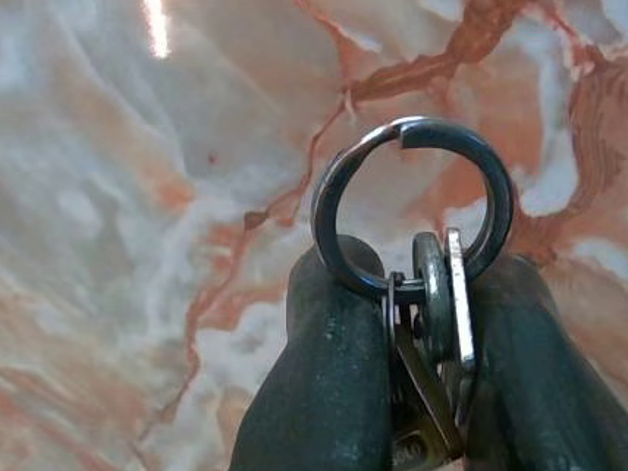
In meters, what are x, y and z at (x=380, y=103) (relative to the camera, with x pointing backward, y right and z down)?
(-0.224, 0.025, -0.050)

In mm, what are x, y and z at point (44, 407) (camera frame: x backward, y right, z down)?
(-429, -185, 119)

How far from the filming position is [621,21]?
180 millimetres

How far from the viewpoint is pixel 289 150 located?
0.249 metres

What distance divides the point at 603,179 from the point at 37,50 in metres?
0.240

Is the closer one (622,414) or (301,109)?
(622,414)

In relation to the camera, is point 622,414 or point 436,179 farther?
point 436,179

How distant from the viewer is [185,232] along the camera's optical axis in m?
0.294

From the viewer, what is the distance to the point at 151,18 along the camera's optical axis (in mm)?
241

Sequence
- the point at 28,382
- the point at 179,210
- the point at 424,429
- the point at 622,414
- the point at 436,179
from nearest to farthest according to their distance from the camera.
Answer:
the point at 622,414, the point at 424,429, the point at 436,179, the point at 179,210, the point at 28,382

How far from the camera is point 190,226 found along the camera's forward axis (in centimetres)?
29.2

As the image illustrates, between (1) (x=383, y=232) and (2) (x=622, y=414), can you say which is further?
(1) (x=383, y=232)

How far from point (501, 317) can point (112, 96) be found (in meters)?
0.235

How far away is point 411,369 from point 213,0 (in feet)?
0.618

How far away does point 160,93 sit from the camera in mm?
258

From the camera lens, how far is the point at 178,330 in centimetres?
33.5

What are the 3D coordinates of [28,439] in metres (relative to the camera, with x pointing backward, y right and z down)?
(-0.463, -0.211, 0.152)

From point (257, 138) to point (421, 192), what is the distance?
0.072 metres

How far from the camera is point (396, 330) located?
81 millimetres

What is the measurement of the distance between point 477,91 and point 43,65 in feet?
0.618

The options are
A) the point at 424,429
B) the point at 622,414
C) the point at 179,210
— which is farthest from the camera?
the point at 179,210

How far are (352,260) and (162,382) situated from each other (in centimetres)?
30.8

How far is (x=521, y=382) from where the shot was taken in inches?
2.49
